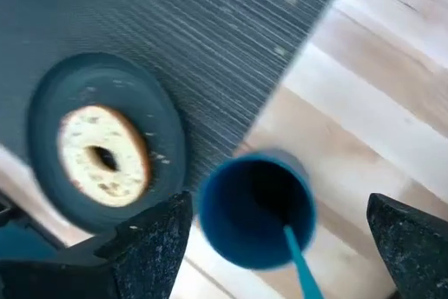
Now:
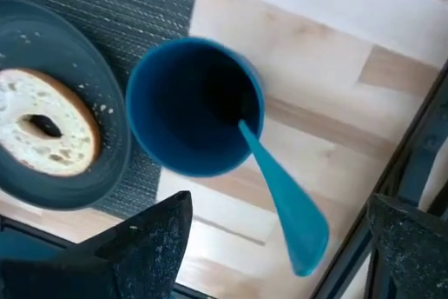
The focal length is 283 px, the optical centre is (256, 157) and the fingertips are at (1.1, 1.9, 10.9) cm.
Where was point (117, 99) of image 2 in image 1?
[177, 154]
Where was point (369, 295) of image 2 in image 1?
out of view
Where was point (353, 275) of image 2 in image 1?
out of view
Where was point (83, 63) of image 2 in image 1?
[157, 115]
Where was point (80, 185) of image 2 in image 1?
[116, 215]
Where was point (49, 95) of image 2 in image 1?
[120, 135]
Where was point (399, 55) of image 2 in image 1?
[436, 197]
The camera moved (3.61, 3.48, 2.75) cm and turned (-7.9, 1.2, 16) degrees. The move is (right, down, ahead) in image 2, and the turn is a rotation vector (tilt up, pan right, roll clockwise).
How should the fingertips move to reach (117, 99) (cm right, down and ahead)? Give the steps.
Match in image 1: (177, 154)
Lens distortion: small
With the camera's turn undone = (177, 154) rotated by (7.9, -1.2, -16) degrees = (167, 138)
Parallax in x = 167 − 117 = 50 px
Pixels from centre = 167 − 256 = -89 px
Depth = (focal length × move right − pixels from centre × move ahead) / parallax = (283 × 3.61 − (-89) × 2.75) / 50 = (1021.63 − (-244.75)) / 50 = 1266.38 / 50 = 25.3 cm
Right of the camera = (x − centre x) × depth / focal length = (117 − 256) × 25.3 / 283 = -12.4 cm
Down from the camera = (y − centre y) × depth / focal length = (99 − 157) × 25.3 / 283 = -5.2 cm
From the fingertips = (right, down, depth) − fingertips = (-12.4, -5.2, 25.3) − (1.1, 1.9, 10.9) = (-13.5, -7.1, 14.4) cm
If I closed now, would that point be between the fingertips? no
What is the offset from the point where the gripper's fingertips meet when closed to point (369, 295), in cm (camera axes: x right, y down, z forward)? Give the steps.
Match in image 1: out of view, so can't triangulate
Estimated depth ≈ 19.4 cm
Right of the camera = (x − centre x) × depth / focal length = (369 − 256) × 19.4 / 283 = 7.7 cm
Down from the camera = (y − centre y) × depth / focal length = (295 − 157) × 19.4 / 283 = 9.5 cm
From the fingertips = (right, down, depth) − fingertips = (7.7, 9.5, 19.4) − (1.1, 1.9, 10.9) = (6.6, 7.6, 8.5) cm
If I closed now, would that point be between the fingertips? no
